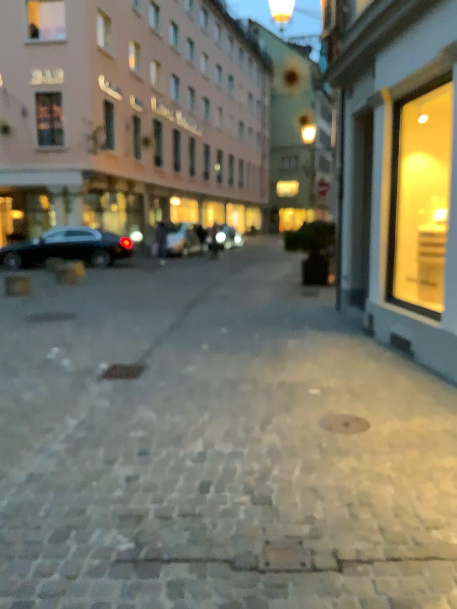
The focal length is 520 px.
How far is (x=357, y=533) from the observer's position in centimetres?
219

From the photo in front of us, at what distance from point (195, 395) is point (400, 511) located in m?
2.07

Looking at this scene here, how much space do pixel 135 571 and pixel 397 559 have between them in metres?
1.02

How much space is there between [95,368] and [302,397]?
206cm

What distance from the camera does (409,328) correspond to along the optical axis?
4.98 metres

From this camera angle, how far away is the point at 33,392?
4207 mm

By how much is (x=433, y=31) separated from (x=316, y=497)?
4.06 metres

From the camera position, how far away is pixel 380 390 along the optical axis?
4.09 metres

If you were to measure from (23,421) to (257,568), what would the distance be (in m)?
2.24

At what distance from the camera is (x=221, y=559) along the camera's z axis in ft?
6.74

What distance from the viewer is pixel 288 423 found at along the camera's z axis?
11.3ft

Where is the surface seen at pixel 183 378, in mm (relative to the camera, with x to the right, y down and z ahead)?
(-393, 716, 4598)

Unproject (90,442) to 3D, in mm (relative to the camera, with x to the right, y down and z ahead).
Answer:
(-857, 905, 3232)

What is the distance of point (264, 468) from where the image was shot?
9.20 feet

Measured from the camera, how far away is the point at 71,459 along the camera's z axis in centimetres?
300

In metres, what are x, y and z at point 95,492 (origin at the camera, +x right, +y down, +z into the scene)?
(-0.67, 0.98, 2.61)

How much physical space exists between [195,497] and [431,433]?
159 centimetres

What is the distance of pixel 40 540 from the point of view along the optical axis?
2.22m
